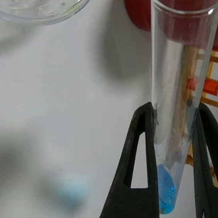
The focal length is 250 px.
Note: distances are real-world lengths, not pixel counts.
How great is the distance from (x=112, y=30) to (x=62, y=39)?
0.049 meters

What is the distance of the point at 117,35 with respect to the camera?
220 millimetres

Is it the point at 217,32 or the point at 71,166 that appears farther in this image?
the point at 71,166

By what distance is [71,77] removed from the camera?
0.657 feet

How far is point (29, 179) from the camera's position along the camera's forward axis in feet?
0.662

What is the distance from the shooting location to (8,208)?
197 millimetres

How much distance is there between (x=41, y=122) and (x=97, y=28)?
0.272 feet

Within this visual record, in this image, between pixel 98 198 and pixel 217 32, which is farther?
pixel 98 198

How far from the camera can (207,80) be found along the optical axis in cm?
30.9

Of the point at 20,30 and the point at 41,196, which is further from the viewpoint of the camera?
the point at 41,196

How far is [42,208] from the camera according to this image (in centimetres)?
22.2

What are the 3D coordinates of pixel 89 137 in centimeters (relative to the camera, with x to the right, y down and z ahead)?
(-1.7, 2.6, 23.5)

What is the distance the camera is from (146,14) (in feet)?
0.654

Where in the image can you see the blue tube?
[178,94]

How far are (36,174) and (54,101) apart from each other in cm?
6.0

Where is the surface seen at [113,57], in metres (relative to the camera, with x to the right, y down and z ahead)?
(0.005, -0.045, 0.224)

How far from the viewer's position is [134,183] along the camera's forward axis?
12.67 inches
